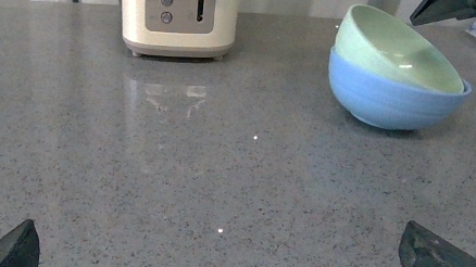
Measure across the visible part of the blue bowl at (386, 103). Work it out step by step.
True size ~ 11.2 cm
Opposite edges: (329, 81), (453, 111)
Size in pixels = sqrt((453 - 329)**2 + (111 - 81)**2) = 128 px
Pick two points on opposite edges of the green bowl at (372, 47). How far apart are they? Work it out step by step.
True size ~ 13.1 cm
Opposite edges: (341, 24), (463, 85)
Size in pixels = sqrt((463 - 341)**2 + (85 - 24)**2) = 136 px
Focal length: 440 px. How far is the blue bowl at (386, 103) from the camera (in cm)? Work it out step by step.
Distance = focal length * true size / size in pixels = 440 * 11.2 / 128 = 38.5 cm
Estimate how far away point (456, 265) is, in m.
0.083
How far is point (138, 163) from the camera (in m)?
0.375
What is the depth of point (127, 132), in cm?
41.9
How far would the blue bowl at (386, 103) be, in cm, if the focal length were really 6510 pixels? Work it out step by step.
Distance = focal length * true size / size in pixels = 6510 * 11.2 / 128 = 569.6 cm
